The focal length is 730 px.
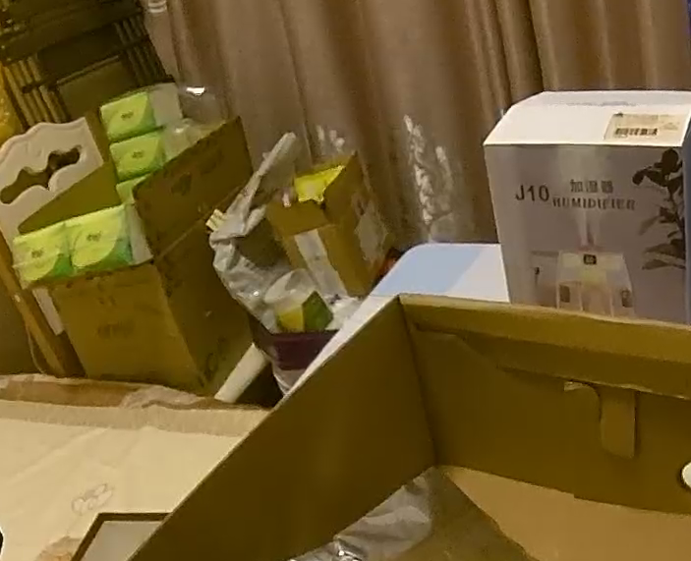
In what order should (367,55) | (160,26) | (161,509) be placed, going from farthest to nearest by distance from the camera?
(160,26), (367,55), (161,509)

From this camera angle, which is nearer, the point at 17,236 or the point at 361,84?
the point at 17,236

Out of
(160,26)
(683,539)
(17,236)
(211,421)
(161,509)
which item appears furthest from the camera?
(160,26)

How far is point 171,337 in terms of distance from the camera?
47.26 inches

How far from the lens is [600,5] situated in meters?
1.356

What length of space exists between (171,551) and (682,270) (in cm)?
35.2

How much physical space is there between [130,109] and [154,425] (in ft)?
2.125

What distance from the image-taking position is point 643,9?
1.294 metres

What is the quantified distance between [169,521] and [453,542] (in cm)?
13.9

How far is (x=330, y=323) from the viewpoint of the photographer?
116.7cm

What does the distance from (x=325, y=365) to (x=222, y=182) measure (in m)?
1.015

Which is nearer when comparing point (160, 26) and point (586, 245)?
point (586, 245)

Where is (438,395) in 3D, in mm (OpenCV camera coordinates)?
(57, 70, 442)

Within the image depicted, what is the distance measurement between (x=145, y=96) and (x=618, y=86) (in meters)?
0.940

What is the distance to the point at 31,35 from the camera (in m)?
1.611

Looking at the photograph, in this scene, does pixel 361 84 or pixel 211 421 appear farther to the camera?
pixel 361 84

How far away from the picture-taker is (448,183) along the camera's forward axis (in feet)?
5.591

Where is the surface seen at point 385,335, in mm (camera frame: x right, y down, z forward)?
(23, 31, 417)

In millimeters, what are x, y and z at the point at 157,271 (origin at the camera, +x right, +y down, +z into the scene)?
(-299, -21, 1148)

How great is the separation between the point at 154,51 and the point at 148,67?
0.154ft

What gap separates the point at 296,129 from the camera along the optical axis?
5.858ft

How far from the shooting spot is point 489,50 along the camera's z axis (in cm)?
147.9

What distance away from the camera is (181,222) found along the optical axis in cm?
121.9
